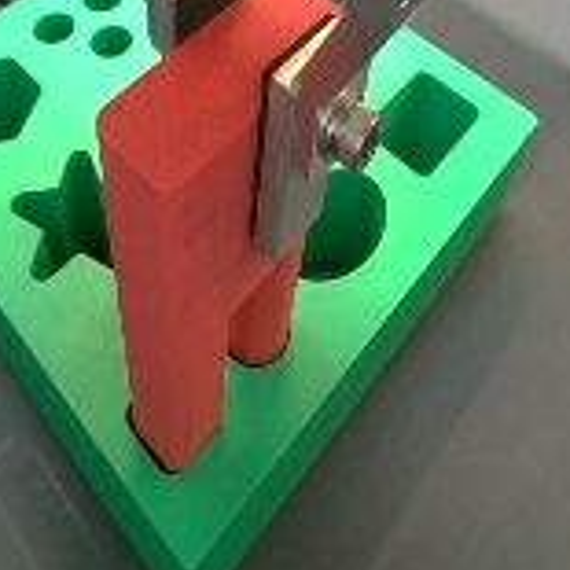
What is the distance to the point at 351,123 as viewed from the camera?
115mm

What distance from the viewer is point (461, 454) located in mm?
259

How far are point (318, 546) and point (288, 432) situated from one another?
54mm

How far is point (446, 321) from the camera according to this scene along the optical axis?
0.29m

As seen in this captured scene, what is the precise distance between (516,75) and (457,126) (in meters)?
0.12

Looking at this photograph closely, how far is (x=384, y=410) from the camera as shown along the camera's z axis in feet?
0.86

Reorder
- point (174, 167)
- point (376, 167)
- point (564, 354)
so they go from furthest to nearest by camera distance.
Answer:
1. point (564, 354)
2. point (376, 167)
3. point (174, 167)

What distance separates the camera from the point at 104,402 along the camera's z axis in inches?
7.54

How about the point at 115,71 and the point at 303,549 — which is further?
the point at 115,71

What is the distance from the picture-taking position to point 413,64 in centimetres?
30.3

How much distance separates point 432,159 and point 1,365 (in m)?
0.23

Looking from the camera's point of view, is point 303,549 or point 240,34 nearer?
point 240,34

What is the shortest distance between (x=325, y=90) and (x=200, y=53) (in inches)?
1.20

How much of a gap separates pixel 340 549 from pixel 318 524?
0.01m

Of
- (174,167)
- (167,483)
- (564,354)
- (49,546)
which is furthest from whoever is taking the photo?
(564,354)

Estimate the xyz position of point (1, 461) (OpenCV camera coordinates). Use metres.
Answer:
(-0.118, 0.055, 0.225)

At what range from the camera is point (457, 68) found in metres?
0.30

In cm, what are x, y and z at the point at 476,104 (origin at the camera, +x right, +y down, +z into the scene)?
(9.1, -6.5, 29.2)

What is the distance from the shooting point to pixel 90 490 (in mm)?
225

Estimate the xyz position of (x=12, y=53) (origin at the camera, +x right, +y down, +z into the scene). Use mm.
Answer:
(-136, -88, 274)

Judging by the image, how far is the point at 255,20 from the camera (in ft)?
0.45

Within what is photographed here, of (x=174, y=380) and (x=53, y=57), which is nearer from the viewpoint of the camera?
(x=174, y=380)

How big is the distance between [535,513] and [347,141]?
7.33 inches
